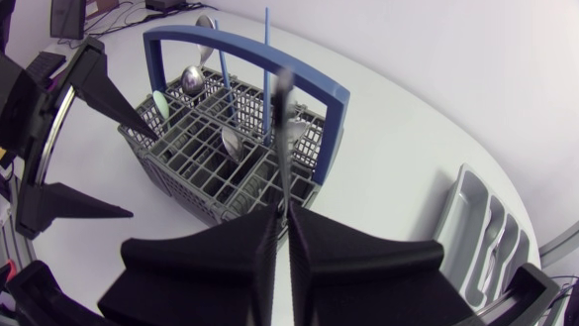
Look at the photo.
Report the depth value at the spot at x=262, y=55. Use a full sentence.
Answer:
From the viewpoint of this photo, the spot at x=262, y=55 is 5.2 inches away.
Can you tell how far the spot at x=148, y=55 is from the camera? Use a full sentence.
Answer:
The spot at x=148, y=55 appears at a camera distance of 7.4 inches.
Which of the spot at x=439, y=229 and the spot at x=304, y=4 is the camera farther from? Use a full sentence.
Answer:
Seen from the camera, of the spot at x=439, y=229 and the spot at x=304, y=4 the further one is the spot at x=304, y=4.
